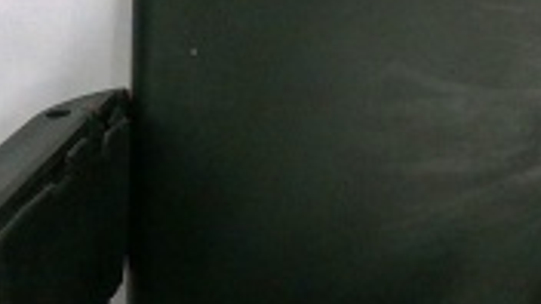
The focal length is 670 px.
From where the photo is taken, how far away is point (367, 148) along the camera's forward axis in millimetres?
87

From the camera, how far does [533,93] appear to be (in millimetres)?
84

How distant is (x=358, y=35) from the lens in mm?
86

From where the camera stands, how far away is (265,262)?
0.298ft

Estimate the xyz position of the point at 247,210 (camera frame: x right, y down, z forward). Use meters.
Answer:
(-0.003, 0.008, 0.090)

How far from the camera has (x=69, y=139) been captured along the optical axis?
0.080 meters

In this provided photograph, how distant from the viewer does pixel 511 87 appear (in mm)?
84

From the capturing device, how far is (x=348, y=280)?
0.089m

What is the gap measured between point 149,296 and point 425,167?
0.135 feet

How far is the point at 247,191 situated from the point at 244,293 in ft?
0.045

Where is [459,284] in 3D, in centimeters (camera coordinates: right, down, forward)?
(2.5, 1.8, 8.8)

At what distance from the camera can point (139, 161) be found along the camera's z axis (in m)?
0.092

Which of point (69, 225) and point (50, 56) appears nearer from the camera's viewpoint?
point (69, 225)

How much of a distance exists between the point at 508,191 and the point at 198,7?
0.047 metres

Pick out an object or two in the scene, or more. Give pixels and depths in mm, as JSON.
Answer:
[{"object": "black phone case", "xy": [416, 93], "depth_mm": 86}]
